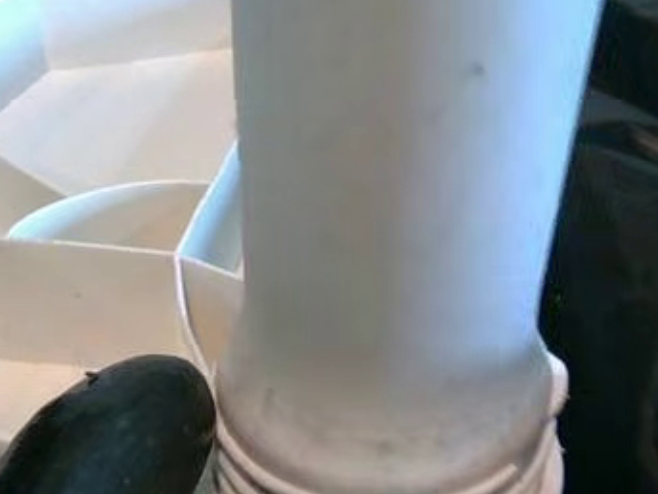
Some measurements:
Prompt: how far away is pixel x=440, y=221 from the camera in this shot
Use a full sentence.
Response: The z-distance from the camera to pixel x=440, y=221 is 65 mm.

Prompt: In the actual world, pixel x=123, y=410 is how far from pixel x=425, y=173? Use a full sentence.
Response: A string stretched from pixel x=123, y=410 to pixel x=425, y=173 would measure 39 mm.

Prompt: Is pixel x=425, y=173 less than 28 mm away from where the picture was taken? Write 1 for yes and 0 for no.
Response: 0

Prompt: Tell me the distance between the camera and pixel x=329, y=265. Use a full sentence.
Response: The distance from the camera to pixel x=329, y=265 is 69 mm.

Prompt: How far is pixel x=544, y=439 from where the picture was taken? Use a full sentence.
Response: The camera is separated from pixel x=544, y=439 by 86 mm.

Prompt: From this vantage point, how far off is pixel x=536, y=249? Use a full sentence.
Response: Pixel x=536, y=249 lies at roughly 76 mm from the camera.

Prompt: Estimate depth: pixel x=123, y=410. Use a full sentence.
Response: As far as I can tell, pixel x=123, y=410 is 77 mm from the camera.

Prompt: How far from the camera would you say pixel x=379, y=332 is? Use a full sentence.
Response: In camera coordinates, pixel x=379, y=332 has a depth of 70 mm.

